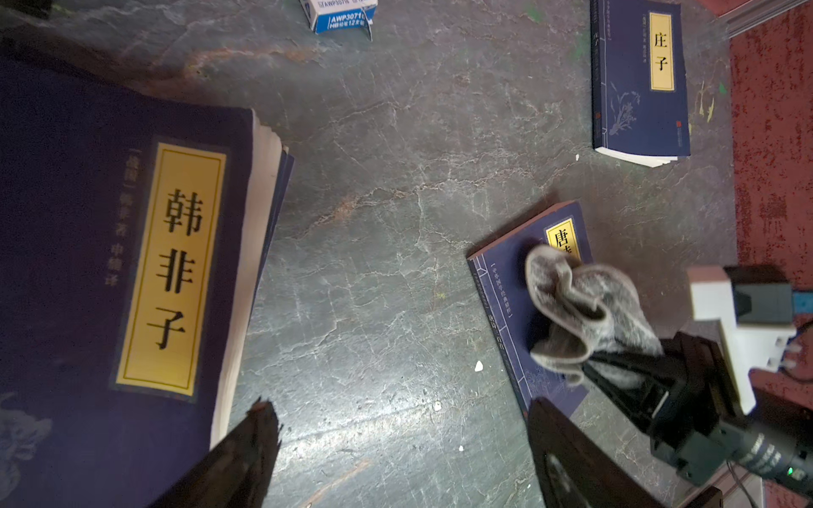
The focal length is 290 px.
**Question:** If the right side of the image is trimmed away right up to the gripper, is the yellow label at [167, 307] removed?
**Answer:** no

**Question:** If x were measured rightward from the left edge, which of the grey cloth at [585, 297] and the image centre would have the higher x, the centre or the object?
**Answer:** the object

